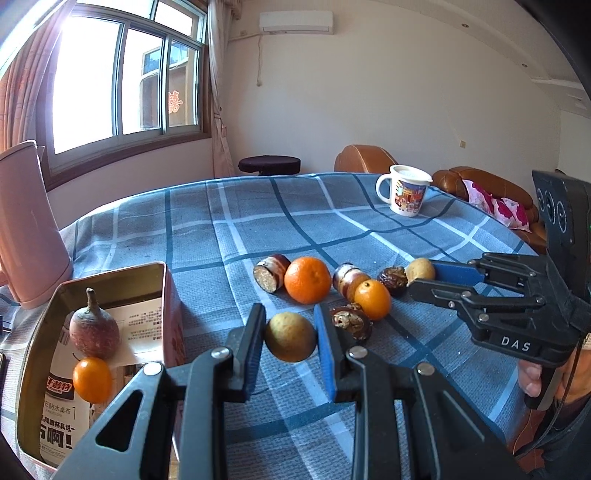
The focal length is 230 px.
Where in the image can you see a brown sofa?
(502,184)

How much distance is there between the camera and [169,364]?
0.375 ft

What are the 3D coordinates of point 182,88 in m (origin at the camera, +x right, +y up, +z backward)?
(-1.030, 1.582, -1.572)

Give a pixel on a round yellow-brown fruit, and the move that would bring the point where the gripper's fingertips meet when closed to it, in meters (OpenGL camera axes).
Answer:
[289, 341], offset (0.001, -0.006, 0.032)

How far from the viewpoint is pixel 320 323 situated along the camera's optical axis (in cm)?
10.3

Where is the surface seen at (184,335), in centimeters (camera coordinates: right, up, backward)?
(-9.6, -7.7, -18.2)

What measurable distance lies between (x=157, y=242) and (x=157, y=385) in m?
0.307

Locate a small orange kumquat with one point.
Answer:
[92,380]

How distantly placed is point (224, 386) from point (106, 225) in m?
0.396

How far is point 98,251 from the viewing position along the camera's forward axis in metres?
0.272

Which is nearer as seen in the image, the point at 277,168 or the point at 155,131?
the point at 155,131

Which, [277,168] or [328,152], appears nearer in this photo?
[277,168]

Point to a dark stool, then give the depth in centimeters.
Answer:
(269, 164), 193.7 centimeters

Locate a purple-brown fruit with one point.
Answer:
(94, 330)

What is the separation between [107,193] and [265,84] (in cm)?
199.2

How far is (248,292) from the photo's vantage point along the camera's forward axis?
0.237 meters

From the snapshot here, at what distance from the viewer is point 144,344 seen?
0.163 m

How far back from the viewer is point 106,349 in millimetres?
129

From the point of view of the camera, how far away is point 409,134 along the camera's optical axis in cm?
205.6

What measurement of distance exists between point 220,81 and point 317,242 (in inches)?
91.80

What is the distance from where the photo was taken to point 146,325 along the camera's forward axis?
0.182 metres

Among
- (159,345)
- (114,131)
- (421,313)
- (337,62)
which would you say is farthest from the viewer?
(337,62)

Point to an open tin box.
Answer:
[36, 325]
